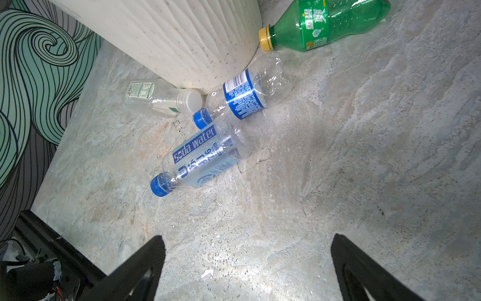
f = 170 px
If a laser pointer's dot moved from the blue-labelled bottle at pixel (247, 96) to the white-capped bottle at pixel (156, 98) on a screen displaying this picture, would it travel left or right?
left
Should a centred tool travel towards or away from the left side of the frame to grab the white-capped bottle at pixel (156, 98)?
towards
